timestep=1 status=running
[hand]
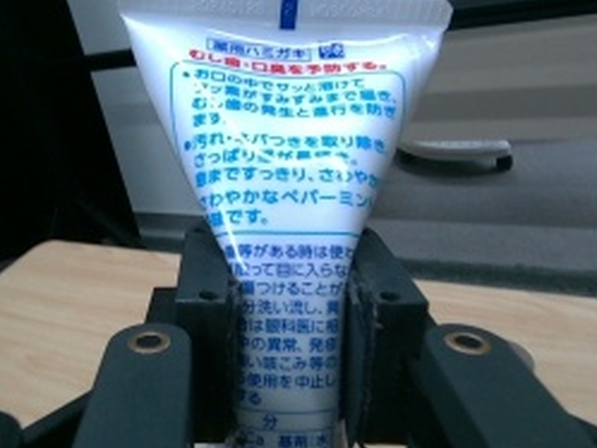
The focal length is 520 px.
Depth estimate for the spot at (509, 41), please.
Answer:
121.5 cm.
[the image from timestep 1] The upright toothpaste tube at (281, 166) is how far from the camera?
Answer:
9.1 cm.
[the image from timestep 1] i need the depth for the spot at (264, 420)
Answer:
8.8 cm.
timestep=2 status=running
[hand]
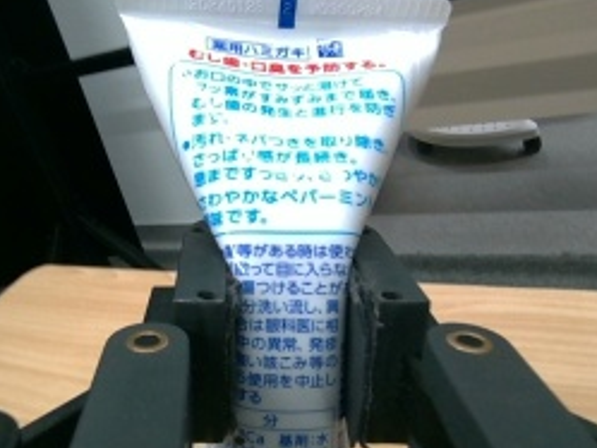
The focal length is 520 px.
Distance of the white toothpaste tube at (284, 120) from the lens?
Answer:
9.3 cm.
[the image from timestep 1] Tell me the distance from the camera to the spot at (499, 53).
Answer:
123.3 cm.
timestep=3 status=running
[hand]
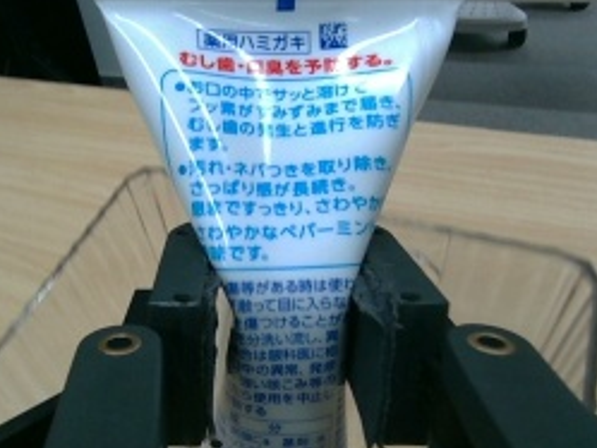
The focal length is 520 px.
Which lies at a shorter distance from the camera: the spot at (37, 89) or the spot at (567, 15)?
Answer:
The spot at (37, 89).
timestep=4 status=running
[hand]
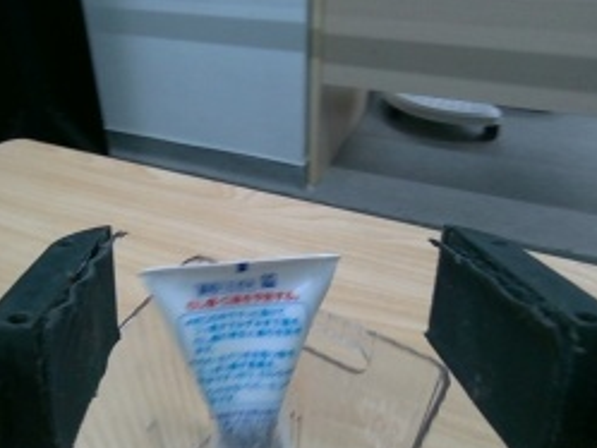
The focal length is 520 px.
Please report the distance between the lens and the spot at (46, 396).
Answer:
6.6 cm.
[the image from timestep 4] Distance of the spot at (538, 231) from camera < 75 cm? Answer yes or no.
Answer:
No.
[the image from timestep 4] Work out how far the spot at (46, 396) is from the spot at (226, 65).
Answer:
145.5 cm.
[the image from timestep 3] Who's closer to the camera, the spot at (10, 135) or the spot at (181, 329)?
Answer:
The spot at (181, 329).
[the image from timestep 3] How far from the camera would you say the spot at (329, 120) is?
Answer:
8.9 cm.
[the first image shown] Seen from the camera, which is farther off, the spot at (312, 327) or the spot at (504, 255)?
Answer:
The spot at (504, 255).
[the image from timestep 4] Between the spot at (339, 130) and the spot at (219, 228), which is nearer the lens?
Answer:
The spot at (219, 228).
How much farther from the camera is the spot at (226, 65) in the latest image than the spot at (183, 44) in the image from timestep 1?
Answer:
134.1 cm.
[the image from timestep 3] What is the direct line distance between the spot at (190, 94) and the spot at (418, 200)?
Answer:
22.2 cm.
